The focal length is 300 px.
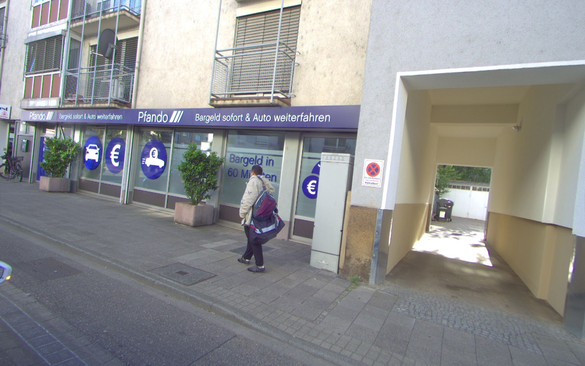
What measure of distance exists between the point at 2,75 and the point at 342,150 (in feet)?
55.6

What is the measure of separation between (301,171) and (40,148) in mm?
12444

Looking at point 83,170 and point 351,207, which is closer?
point 351,207

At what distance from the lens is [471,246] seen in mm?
10333

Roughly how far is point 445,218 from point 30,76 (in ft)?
73.4

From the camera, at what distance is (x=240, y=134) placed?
8.80m

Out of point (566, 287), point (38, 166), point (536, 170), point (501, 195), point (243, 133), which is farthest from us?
point (38, 166)

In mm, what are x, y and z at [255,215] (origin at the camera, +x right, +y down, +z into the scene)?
(-561, 338, 4375)

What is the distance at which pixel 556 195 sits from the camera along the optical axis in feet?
15.9

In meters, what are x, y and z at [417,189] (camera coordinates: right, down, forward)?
(3.34, -0.04, 8.10)

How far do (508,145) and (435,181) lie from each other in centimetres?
446

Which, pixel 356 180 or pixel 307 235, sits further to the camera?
pixel 307 235

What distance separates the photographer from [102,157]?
34.4 ft

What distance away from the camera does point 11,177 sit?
512 inches

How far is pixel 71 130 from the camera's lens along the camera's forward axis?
11511 millimetres

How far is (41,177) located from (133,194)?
3.92 metres

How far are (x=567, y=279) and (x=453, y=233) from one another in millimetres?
10438

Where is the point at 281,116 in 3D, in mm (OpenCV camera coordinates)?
(-272, -1550, 6530)

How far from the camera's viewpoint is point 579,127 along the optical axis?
4.22m

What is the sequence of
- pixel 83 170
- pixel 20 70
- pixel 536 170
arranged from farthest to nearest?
pixel 20 70
pixel 83 170
pixel 536 170

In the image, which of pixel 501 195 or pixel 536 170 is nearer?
pixel 536 170

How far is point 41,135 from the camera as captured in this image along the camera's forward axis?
41.8 ft

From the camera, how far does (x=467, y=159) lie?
1299 cm
